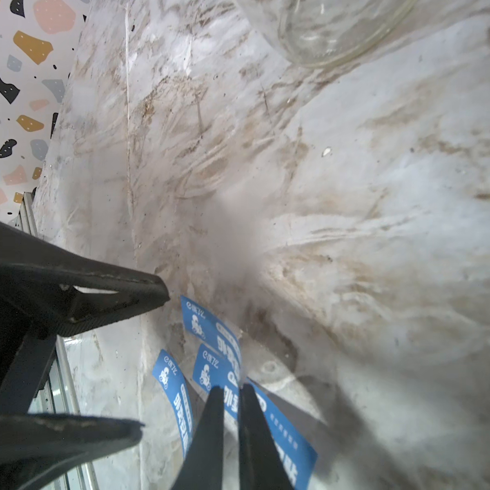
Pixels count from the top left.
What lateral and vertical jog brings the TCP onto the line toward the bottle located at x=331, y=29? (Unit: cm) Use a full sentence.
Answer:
To point right at the bottle located at x=331, y=29, I need to shift 4.4 centimeters to the right and 11.3 centimeters up.
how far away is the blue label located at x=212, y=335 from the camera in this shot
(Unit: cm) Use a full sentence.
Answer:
Along the camera's viewing axis, the blue label located at x=212, y=335 is 14.7 centimeters out.
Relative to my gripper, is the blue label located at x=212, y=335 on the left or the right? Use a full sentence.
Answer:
For alignment with the blue label located at x=212, y=335, the direction of travel is left.
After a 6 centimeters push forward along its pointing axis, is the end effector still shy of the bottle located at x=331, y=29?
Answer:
Yep
